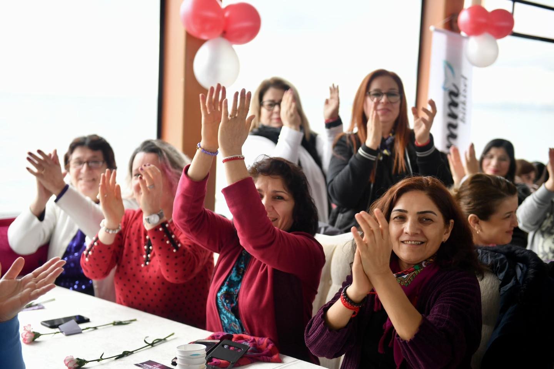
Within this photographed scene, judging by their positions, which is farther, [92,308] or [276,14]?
[276,14]

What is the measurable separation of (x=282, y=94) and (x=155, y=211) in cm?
145

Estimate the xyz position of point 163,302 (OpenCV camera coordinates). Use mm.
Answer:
(-461, 480, 2182)

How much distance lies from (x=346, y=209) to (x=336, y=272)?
788 mm

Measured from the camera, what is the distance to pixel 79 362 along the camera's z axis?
1468 mm

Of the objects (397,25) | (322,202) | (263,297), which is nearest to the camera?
(263,297)

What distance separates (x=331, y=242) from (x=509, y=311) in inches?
30.0

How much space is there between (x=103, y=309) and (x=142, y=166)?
633 mm

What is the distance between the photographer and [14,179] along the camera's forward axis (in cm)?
330

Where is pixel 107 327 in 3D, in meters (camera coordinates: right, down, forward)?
(-0.58, 0.49, 1.84)

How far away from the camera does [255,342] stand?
160 centimetres

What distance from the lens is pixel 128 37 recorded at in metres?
3.87

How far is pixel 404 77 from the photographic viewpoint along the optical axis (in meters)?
5.88

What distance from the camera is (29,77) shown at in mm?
3334

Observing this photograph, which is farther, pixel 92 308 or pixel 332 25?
pixel 332 25

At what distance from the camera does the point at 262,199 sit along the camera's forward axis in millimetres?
1926

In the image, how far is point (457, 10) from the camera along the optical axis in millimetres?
5812

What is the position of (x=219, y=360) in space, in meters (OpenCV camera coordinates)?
(-0.16, 0.48, 1.48)

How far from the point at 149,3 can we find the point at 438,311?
3.35 metres

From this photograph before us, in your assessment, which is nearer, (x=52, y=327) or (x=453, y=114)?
(x=52, y=327)

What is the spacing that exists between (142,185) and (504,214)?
141 cm

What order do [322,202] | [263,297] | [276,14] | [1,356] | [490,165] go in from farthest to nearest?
[276,14], [490,165], [322,202], [263,297], [1,356]

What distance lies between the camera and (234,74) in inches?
133
